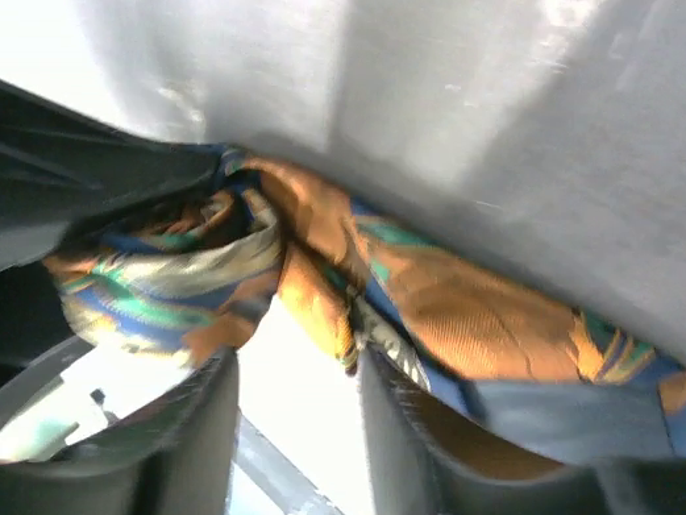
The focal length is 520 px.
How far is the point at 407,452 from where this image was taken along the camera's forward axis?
78mm

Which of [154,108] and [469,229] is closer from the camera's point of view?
[469,229]

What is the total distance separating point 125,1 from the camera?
0.16 meters

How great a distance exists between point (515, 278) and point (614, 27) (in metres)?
0.06

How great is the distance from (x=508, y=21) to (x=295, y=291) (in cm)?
10.0

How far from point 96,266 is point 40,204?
2.2cm

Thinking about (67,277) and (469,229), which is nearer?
(469,229)

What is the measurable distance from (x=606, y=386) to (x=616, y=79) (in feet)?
0.22

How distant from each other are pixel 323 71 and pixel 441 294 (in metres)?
0.06

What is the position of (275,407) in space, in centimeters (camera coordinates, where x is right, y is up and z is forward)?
(-3.8, -8.5, 28.8)

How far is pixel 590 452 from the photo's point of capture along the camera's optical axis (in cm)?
12.8

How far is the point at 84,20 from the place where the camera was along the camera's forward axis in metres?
0.18

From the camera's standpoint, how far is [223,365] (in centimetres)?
11.9

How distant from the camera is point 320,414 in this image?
0.25 m

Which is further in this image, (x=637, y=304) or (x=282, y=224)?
(x=282, y=224)

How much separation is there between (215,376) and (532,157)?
0.08m

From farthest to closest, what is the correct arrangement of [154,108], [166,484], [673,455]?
[154,108]
[673,455]
[166,484]

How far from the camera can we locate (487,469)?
0.07 metres

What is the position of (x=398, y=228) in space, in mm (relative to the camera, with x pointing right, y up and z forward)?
(14, 7, 134)

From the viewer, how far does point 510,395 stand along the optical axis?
0.13 meters

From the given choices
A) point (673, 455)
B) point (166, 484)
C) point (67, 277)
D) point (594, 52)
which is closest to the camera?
point (166, 484)

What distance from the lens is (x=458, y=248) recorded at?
12.7 cm

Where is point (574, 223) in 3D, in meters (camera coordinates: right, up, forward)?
(0.045, 0.007, 0.103)
